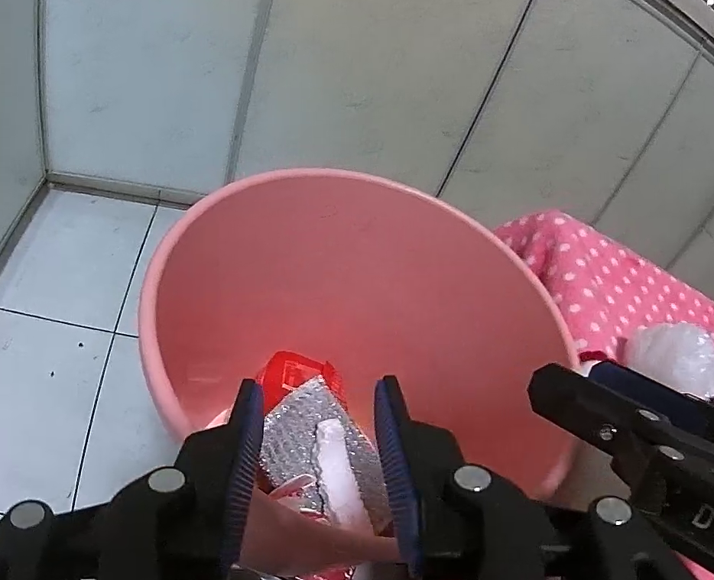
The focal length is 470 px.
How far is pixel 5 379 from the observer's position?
54.8 cm

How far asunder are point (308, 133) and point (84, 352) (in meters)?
0.519

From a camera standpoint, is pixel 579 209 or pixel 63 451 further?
pixel 579 209

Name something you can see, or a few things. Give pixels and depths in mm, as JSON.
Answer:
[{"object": "white tiled floor", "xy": [34, 368], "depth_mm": 579}, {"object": "foil bag", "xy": [303, 429], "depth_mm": 323}, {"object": "pink bin", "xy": [172, 290], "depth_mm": 205}]

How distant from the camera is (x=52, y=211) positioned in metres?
0.766

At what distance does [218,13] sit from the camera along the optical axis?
60.3 cm

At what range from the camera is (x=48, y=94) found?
0.651 meters

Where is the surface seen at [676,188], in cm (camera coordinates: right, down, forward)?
(76.4, -23.1, 91.4)

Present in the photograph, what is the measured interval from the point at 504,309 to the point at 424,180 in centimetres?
63.1

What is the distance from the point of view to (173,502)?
7.0 centimetres

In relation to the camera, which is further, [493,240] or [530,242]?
[530,242]

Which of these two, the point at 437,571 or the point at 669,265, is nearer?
the point at 437,571

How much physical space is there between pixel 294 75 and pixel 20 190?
0.531 metres

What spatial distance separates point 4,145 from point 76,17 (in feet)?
0.778

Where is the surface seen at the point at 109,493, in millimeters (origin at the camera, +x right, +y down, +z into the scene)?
(-318, 271, 516)

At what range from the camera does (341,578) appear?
33.0cm

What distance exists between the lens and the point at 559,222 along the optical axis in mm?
329

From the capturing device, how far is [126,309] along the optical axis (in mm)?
702
